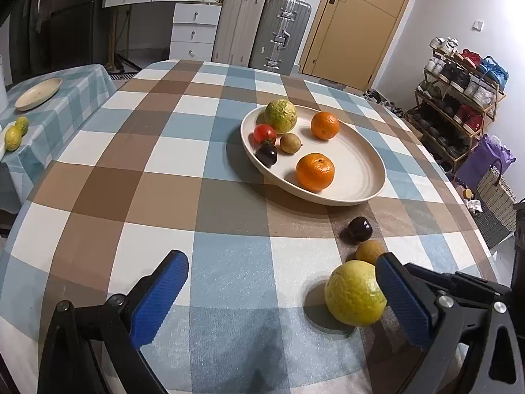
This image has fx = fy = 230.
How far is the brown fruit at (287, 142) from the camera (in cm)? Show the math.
Real size ≈ 3.1 cm
Edge pixels: (280, 139), (300, 149)
Size in pixels = √((300 − 280)² + (149 − 139)²) = 22 px
Depth = focal length × real size / size in pixels = 230 × 3.1 / 22 = 32.4 cm
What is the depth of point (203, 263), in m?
0.183
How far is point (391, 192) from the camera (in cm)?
34.2
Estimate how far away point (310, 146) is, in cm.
35.5
